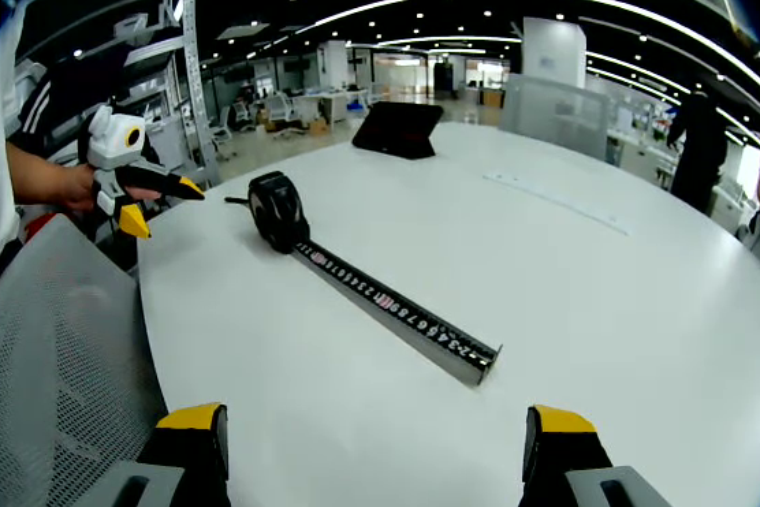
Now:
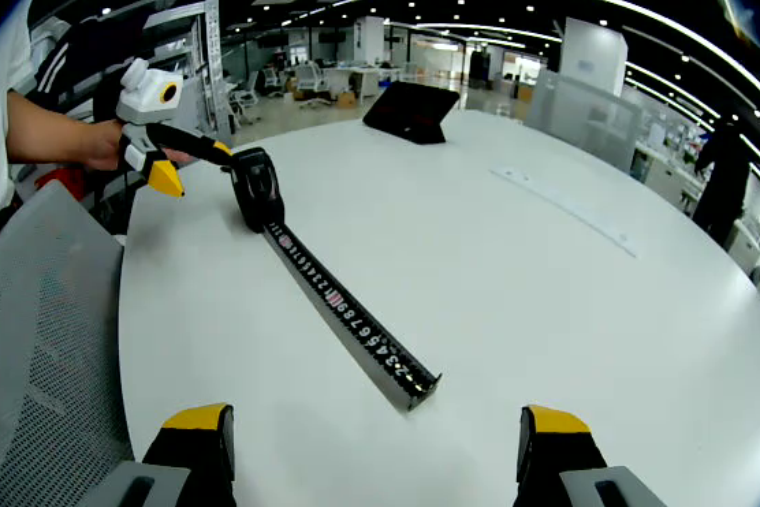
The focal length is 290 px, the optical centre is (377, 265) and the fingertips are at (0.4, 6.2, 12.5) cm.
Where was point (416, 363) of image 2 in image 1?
[475, 342]
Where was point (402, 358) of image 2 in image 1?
[462, 341]
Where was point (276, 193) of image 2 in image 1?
[300, 214]
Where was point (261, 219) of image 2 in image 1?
[288, 240]
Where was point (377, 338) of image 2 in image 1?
[436, 328]
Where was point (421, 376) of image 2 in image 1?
[483, 352]
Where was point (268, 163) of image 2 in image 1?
[290, 185]
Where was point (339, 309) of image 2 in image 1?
[392, 310]
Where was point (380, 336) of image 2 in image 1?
[438, 326]
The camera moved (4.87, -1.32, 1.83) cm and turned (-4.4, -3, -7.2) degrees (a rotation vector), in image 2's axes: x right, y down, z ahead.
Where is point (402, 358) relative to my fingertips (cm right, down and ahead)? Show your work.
Same point in image 1: (462, 341)
Lens distortion: small
Without the rotation = (462, 341) rotated by (4.4, 3, 7.2) degrees = (468, 330)
Shift in x = 468 - 402 = 66 px
Pixels from centre = 468 - 377 = 91 px
Depth = (focal length * move right - pixels from centre * move ahead) / shift = (290 * 4.87 - 91 * 1.83) / 66 = (1412.3 - 166.53) / 66 = 1245.77 / 66 = 18.9 cm
Right of the camera ~ 1.7 cm
Down from the camera ~ 6.3 cm
Offset = (right, down, depth) - fingertips = (1.7, 6.3, 18.9) - (0.4, 6.2, 12.5) = (1.3, 0.1, 6.4) cm
Would the fingertips close on that exact spot? no
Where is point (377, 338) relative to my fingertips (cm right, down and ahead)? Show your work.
Same point in image 1: (436, 328)
Lens distortion: small
Without the rotation = (436, 328) rotated by (4.4, 3, 7.2) degrees = (444, 313)
Shift in x = 444 - 377 = 67 px
Pixels from centre = 444 - 377 = 67 px
Depth = (focal length * move right - pixels from centre * move ahead) / shift = (290 * 4.87 - 67 * 1.83) / 67 = (1412.3 - 122.61) / 67 = 1289.69 / 67 = 19.2 cm
Right of the camera = (x - centre x) * depth / focal length = (377 - 377) * 19.2 / 290 = 0.0 cm
Down from the camera = (y - centre y) * depth / focal length = (338 - 265) * 19.2 / 290 = 4.8 cm
Offset = (right, down, depth) - fingertips = (0.0, 4.8, 19.2) - (0.4, 6.2, 12.5) = (-0.4, -1.4, 6.7) cm
Would the fingertips close on that exact spot? no
